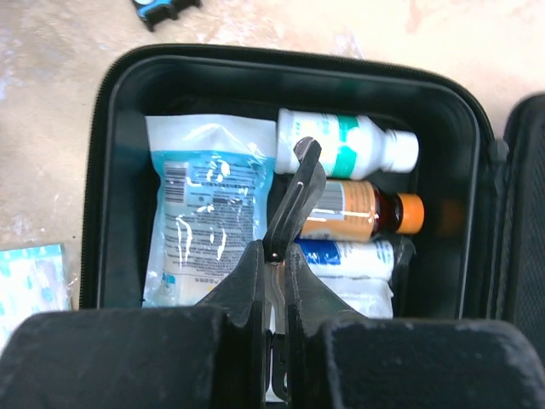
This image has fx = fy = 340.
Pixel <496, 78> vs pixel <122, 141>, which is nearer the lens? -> pixel <122, 141>
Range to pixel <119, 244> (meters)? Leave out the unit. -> 0.206
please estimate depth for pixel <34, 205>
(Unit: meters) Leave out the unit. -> 0.266
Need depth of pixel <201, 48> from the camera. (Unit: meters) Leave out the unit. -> 0.181
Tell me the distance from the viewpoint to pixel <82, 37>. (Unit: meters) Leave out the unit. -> 0.261
